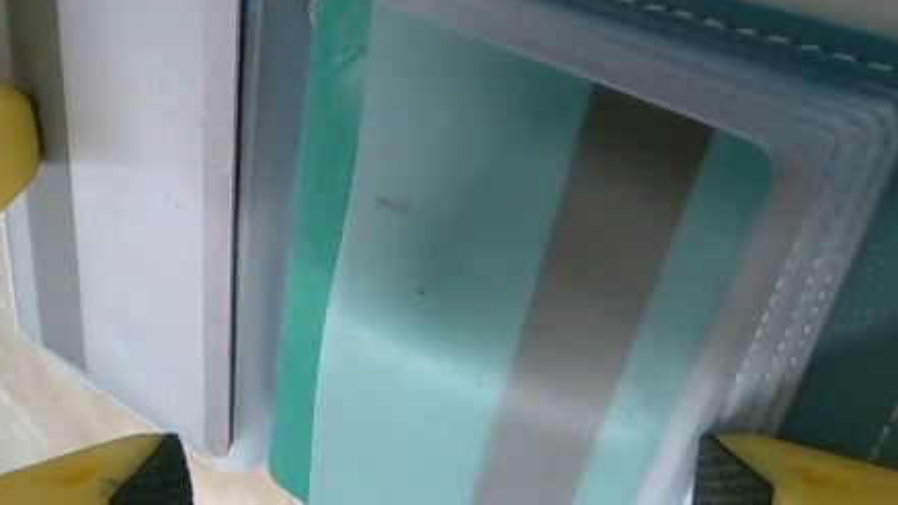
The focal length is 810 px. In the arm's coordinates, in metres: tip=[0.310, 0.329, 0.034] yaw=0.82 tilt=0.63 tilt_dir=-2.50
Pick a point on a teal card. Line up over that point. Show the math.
Teal card: pixel (460, 282)
Going straight down, the gripper lands at: (499, 421)
Error right in the picture ≈ -0.006 m
Error up in the picture ≈ 0.019 m
Picture right, in the arm's axes = (cos(yaw), sin(yaw)) = (cos(0.82), sin(0.82)) = (0.682, 0.731)
Picture up, in the arm's axes = (-sin(yaw), cos(yaw)) = (-0.731, 0.682)
Move = error right * picture right + error up * picture up = -0.006 * (0.682, 0.731) + 0.019 * (-0.731, 0.682) = (-0.018, 0.009) m
Goal = tip + move = (0.310, 0.329) + (-0.018, 0.009) = (0.292, 0.338) m
Distance to move = sqrt((-0.018)^2 + 0.009^2) = 0.02012 m
Already lined up (within 0.02 m)? 0.02012 >= 0.02, so no
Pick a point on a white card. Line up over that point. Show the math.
White card: pixel (152, 142)
Going straight down, the gripper lands at: (499, 421)
Error right in the picture ≈ -0.056 m
Error up in the picture ≈ 0.029 m
Picture right, in the arm's axes = (cos(yaw), sin(yaw)) = (cos(0.82), sin(0.82)) = (0.682, 0.731)
Picture up, in the arm's axes = (-sin(yaw), cos(yaw)) = (-0.731, 0.682)
Move = error right * picture right + error up * picture up = -0.056 * (0.682, 0.731) + 0.029 * (-0.731, 0.682) = (-0.059, -0.021) m
Goal = tip + move = (0.310, 0.329) + (-0.059, -0.021) = (0.251, 0.308) m
Distance to move = sqrt((-0.059)^2 + (-0.021)^2) = 0.063 m
Already lined up (within 0.02 m)? 0.063 >= 0.02, so no
